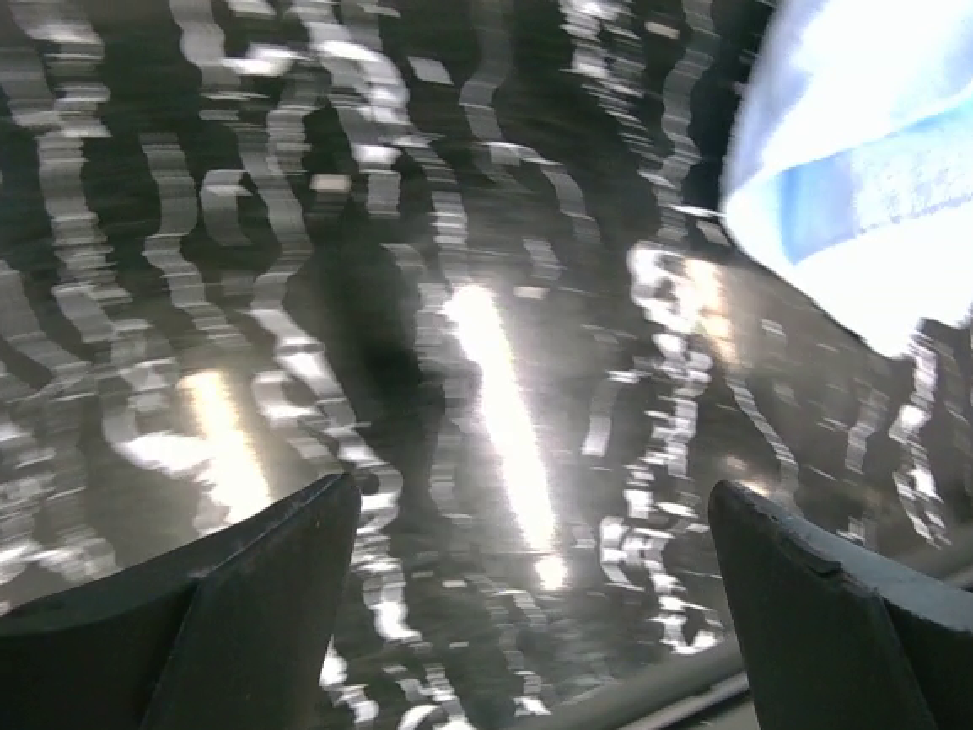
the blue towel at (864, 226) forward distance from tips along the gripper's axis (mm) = 170
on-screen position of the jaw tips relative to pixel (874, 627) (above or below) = above
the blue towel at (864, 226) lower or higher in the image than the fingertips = higher
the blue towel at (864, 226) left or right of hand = right
